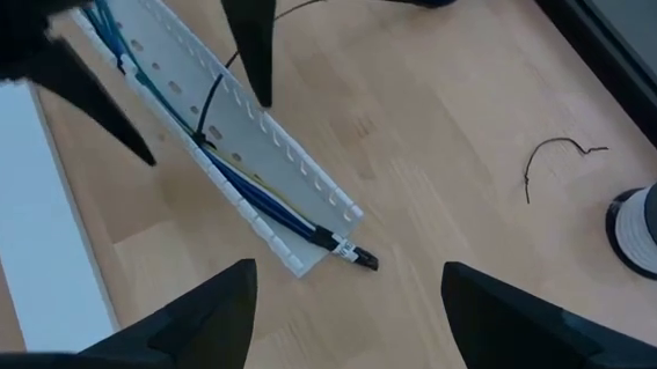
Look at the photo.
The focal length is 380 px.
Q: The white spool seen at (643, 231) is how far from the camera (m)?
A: Approximately 0.242 m.
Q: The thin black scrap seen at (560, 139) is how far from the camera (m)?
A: Approximately 0.288 m.
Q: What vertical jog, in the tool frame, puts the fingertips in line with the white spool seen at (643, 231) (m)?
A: Down: 0.042 m.
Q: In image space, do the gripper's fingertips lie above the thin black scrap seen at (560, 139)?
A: No.
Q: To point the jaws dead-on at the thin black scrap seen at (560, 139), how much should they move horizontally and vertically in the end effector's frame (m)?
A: Right: 0.178 m, up: 0.006 m.
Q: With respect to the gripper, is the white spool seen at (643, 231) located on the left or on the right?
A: Right.
